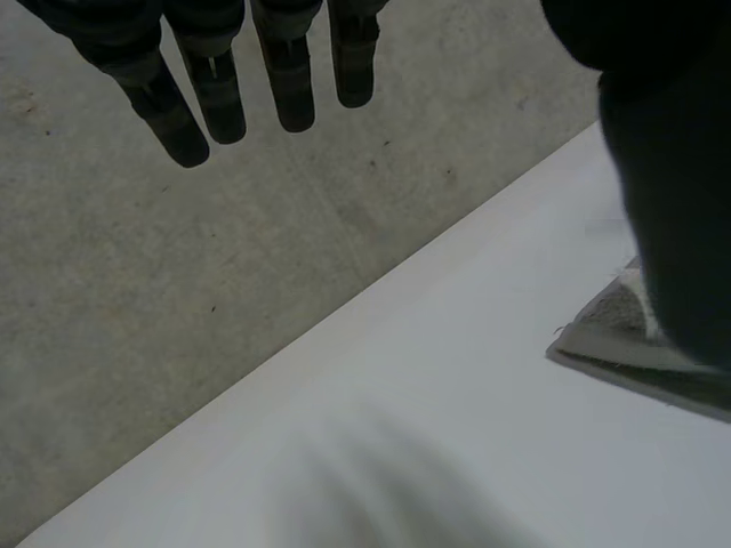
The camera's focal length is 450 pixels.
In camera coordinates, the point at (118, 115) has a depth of 53.5 cm.
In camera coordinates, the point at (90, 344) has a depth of 53.4 cm.
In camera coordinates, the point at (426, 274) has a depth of 57.6 cm.
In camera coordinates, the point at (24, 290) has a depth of 50.5 cm.
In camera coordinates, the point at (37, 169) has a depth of 50.4 cm.
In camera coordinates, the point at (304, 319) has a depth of 64.1 cm.
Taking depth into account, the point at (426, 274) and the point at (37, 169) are 47.2 cm apart.
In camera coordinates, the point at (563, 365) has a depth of 27.7 cm.
